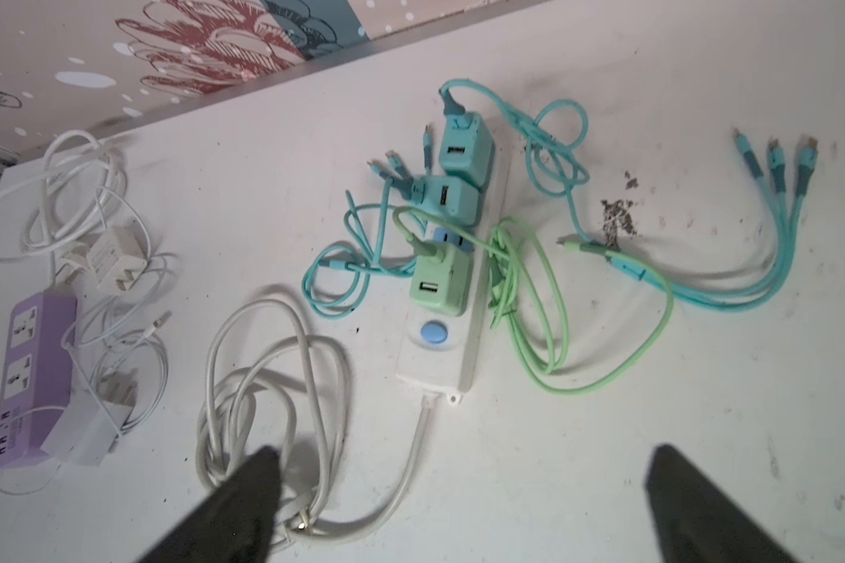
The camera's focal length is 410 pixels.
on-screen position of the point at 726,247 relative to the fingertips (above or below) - above
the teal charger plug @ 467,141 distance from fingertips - 0.214 meters
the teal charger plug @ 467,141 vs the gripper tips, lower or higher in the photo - higher
